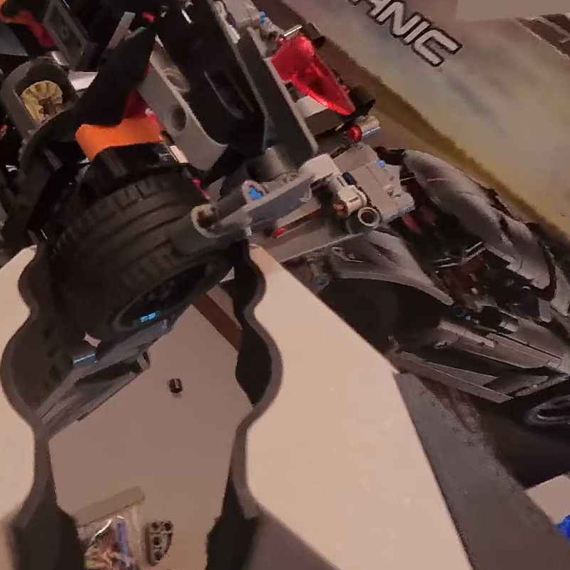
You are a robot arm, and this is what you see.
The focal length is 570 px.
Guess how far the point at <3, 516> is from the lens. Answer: 2.4 inches
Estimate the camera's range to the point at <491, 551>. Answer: 2.9 inches
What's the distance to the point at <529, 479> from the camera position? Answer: 15.4 inches
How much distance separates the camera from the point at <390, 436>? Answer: 3.4 inches
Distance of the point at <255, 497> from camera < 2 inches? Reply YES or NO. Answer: NO
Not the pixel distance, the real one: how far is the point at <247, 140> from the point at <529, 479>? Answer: 13.4 inches
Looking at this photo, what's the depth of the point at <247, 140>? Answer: 4.9 inches
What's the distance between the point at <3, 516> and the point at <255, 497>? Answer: 1.2 inches
